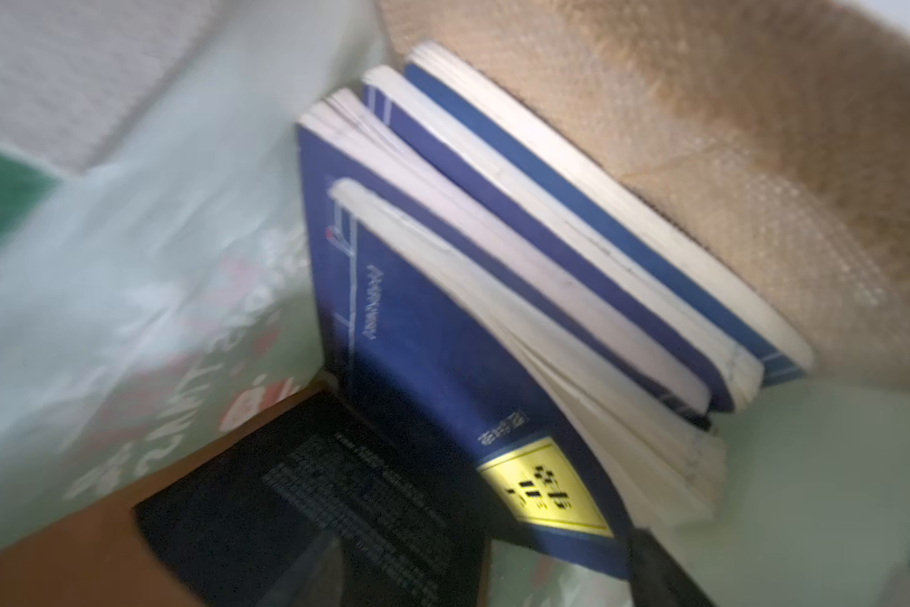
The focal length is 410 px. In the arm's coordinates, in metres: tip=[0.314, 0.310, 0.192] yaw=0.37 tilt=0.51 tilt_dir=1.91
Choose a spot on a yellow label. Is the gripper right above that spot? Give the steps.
Yellow label: at (533, 475)
Where the gripper would land: (486, 465)
Gap right in the image ≈ 0.016 m
Gap up in the image ≈ 0.001 m
Image right, in the arm's axes = (cos(yaw), sin(yaw)) = (cos(0.37), sin(0.37)) = (0.932, 0.362)
Image up, in the arm's axes = (-sin(yaw), cos(yaw)) = (-0.362, 0.932)
Move = gap right × image right + gap up × image up = 0.016 × (0.932, 0.362) + 0.001 × (-0.362, 0.932) = (0.015, 0.007) m
Goal = tip + move = (0.314, 0.310) + (0.015, 0.007) = (0.329, 0.317) m
Length of the move = √(0.015² + 0.007²) = 0.017 m
Lined up (within 0.02 m)? 0.017 < 0.02, so yes
